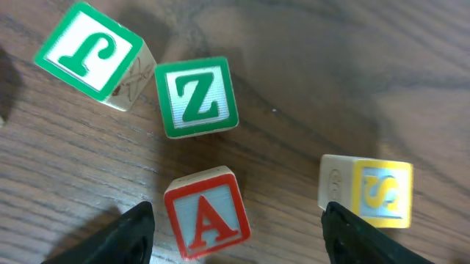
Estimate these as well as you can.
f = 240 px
Which is safer from a crop that removes the bottom part of the photo, the block at (93, 54) or the cube at (368, 183)? -> the block
Stitching this image onto the left end of a panorama, would the block at (93, 54) sit nearer the stitch line than the far edge? -> no
If the cube at (368, 183) tows the block at (93, 54) behind it, which way is the pair heading in the image, right or left? -> right
If a banner gradually covered the image from the bottom up, which of the cube at (368, 183) or the block at (93, 54) would be hidden first? -> the cube
